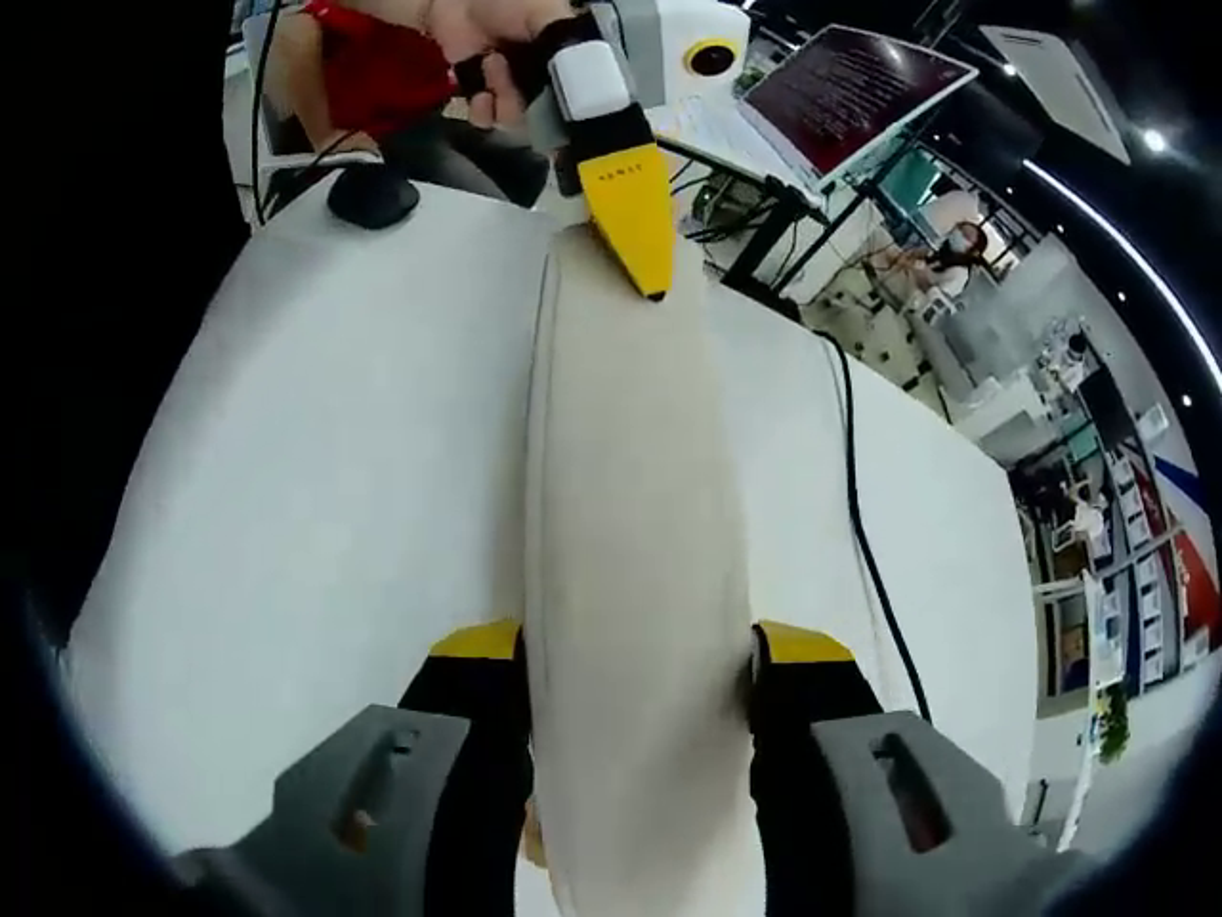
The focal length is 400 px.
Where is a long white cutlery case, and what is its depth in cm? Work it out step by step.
Location: (634, 497)
Edge pixels: (523, 565), (745, 557)
Span in the image = √((745 − 523)² + (565 − 557)²) = 222 px
Physical span ≈ 5.7 cm
Distance = focal length × physical span / span in the image = 400 × 5.7 / 222 = 10.3 cm
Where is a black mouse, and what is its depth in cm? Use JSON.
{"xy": [373, 191], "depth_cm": 22.4}
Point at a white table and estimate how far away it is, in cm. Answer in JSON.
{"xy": [344, 478], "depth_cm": 16.1}
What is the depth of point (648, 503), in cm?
10.2
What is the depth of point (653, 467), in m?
0.106
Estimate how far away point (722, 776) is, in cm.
7.7
